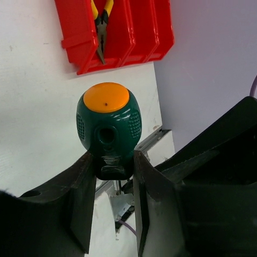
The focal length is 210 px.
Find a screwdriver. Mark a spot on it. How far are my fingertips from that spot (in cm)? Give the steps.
Where the fingertips would meet: pixel (114, 154), depth ~ 14.9 cm
Screwdriver: pixel (109, 126), depth ~ 9.1 cm
Forward = object depth - fingertip depth = 9.1 - 14.9 = -5.8 cm
Right of the fingertips ~ 0.0 cm
Down from the fingertips ~ -1.9 cm
Distance = sqrt(forward**2 + right**2 + down**2) = sqrt((-5.8)**2 + 0.0**2 + (-1.9)**2) = 6.1 cm
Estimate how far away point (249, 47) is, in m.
0.559
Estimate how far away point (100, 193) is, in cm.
44.7
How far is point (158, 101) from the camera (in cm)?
70.5
